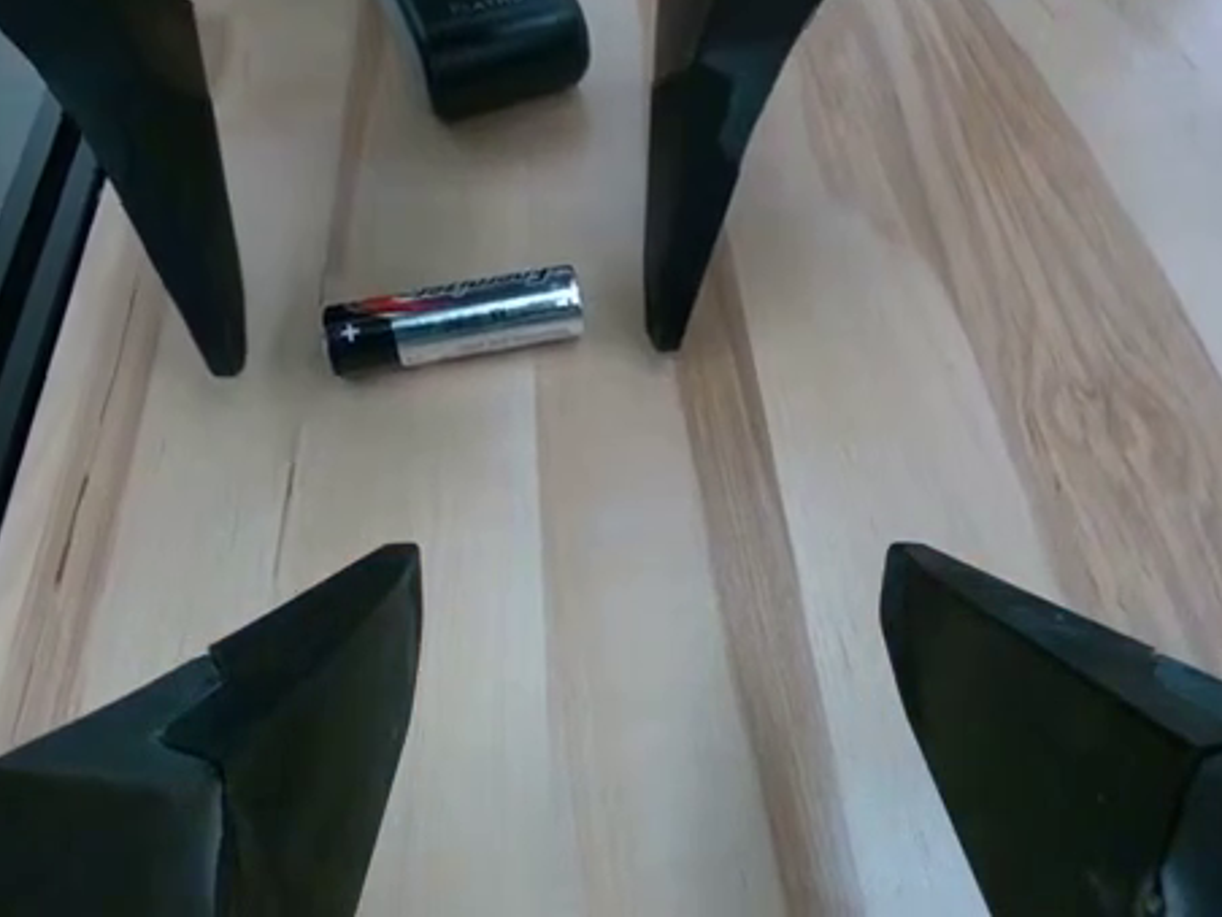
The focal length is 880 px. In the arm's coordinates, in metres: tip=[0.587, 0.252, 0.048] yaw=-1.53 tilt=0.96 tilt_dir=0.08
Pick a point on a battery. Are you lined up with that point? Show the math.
Battery: pixel (498, 312)
Where the gripper would land, going straight down: (647, 689)
Error right in the picture ~ -0.025 m
Error up in the picture ~ 0.070 m
Picture right, in the arm's axes = (cos(yaw), sin(yaw)) = (cos(-1.53), sin(-1.53)) = (0.041, -0.999)
Picture up, in the arm's axes = (-sin(yaw), cos(yaw)) = (0.999, 0.041)
Move = error right * picture right + error up * picture up = -0.025 * (0.041, -0.999) + 0.070 * (0.999, 0.041) = (0.069, 0.028) m
New position = tip + move = (0.587, 0.252) + (0.069, 0.028) = (0.656, 0.280) m
Distance to move = sqrt(0.069**2 + 0.028**2) = 0.074 m
Lined up (within 0.02 m)? 0.074 >= 0.02, so no
